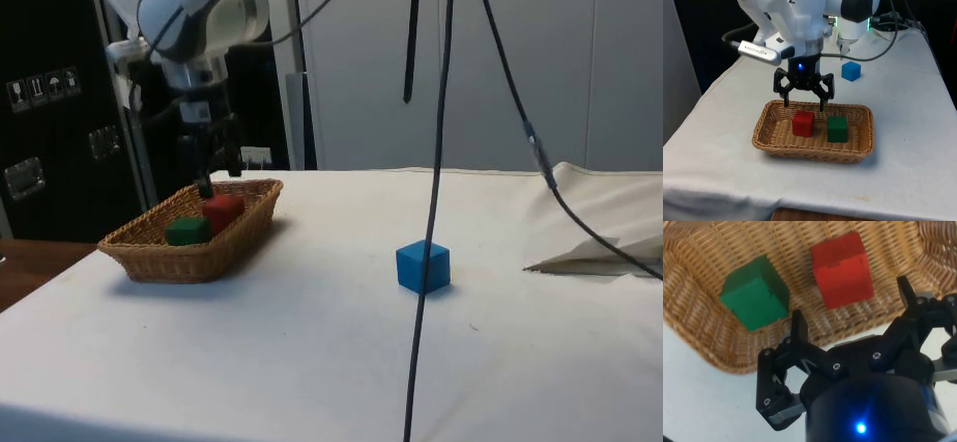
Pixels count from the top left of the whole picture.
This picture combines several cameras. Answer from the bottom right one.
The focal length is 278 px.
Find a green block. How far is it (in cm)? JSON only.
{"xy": [755, 293], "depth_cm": 26.5}
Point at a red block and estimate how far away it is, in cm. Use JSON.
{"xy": [842, 270], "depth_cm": 25.5}
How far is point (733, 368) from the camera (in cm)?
33.5
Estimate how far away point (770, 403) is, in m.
0.146
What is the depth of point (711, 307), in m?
0.328
